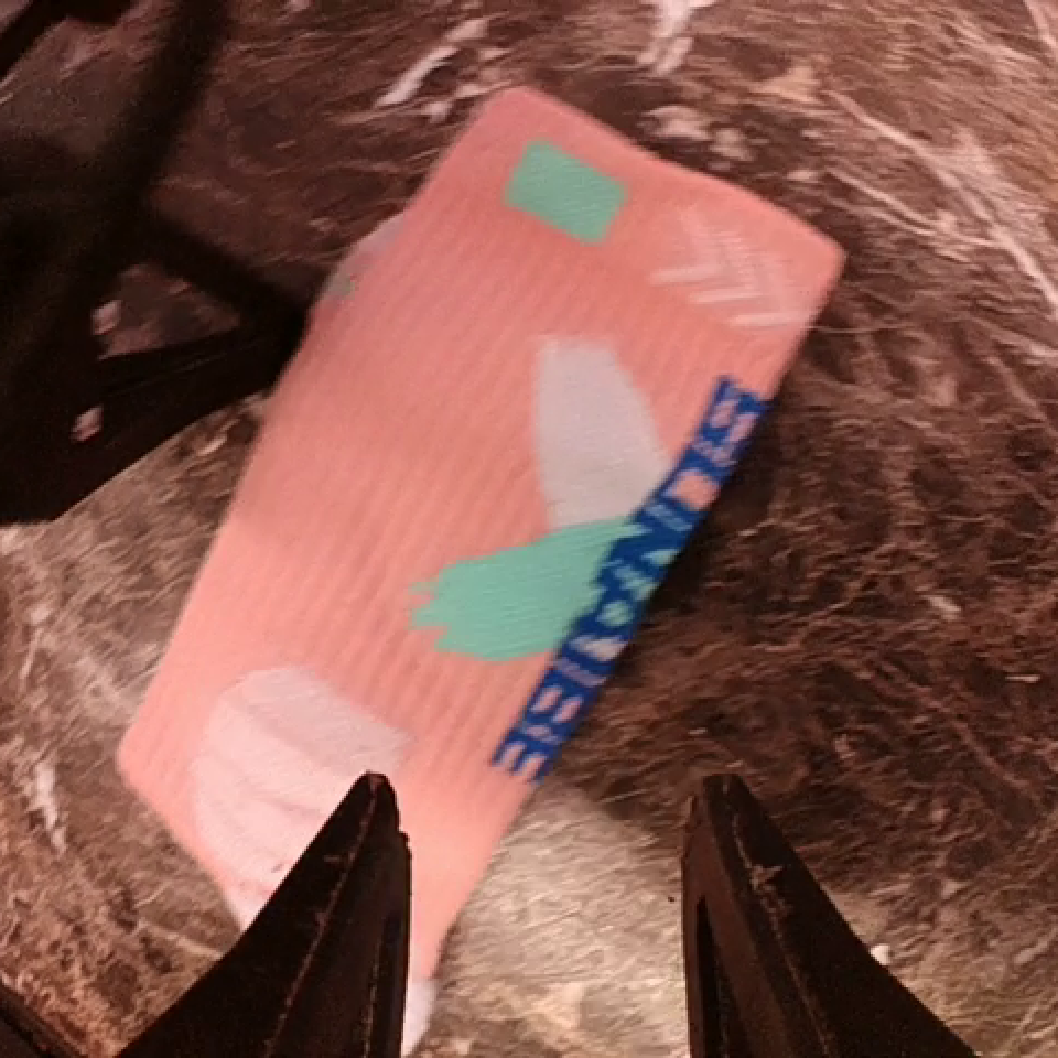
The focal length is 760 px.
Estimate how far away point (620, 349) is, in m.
0.14
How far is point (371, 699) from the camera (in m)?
0.15
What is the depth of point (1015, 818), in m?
0.15
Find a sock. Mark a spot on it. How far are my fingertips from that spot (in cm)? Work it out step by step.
Where the fingertips would meet: pixel (550, 799), depth ≈ 8.1 cm
Sock: pixel (514, 406), depth ≈ 14.4 cm
Ahead = object depth - fingertip depth = 14.4 - 8.1 = 6.3 cm
Right of the fingertips ≈ -0.6 cm
Down from the fingertips ≈ -5.4 cm
Straight-line distance = √(ahead² + right² + down²) = √(6.3² + (-0.6)² + (-5.4)²) = 8.3 cm
